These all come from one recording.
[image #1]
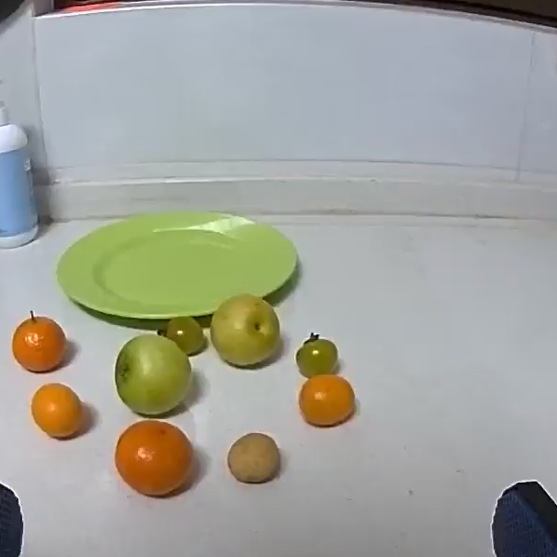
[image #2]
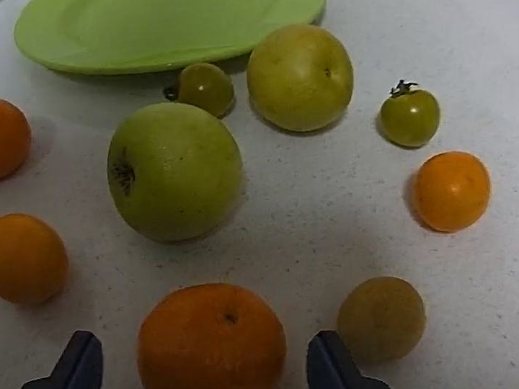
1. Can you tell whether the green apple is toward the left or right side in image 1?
left
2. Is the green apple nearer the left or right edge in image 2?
left
